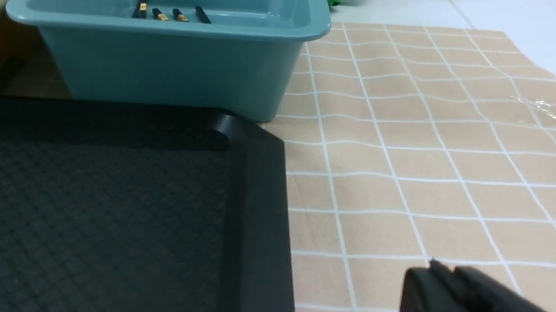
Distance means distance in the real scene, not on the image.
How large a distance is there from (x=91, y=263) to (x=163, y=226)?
5.0 cm

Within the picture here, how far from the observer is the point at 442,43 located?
0.615m

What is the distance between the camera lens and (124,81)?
1.320ft

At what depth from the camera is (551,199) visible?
0.380m

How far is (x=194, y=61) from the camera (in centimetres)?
38.5

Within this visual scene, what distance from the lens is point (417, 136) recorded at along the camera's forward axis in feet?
1.442

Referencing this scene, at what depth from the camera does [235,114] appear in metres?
0.409

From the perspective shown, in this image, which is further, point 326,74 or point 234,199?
point 326,74

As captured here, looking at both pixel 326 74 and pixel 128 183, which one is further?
pixel 326 74

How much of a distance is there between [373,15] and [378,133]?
0.976 ft

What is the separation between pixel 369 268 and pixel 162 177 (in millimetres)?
157

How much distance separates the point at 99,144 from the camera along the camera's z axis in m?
0.388

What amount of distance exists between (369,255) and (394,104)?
20.2cm

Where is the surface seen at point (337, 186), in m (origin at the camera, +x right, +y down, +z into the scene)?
(0.044, 0.023, 0.377)

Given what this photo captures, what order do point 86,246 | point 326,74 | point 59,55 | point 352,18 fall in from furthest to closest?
point 352,18 → point 326,74 → point 59,55 → point 86,246

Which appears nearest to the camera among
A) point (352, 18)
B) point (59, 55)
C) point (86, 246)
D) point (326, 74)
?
point (86, 246)

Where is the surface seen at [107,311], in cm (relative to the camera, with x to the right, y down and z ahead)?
(-9.1, 8.3, 26.7)

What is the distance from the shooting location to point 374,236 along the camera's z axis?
1.101 ft

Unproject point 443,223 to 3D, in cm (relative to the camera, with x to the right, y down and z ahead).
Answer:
(11.3, 4.6, 35.1)

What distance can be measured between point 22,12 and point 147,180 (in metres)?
0.146

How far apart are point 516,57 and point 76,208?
501mm

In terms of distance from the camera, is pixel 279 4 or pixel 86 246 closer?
pixel 86 246

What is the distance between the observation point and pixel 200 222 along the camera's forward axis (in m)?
0.328
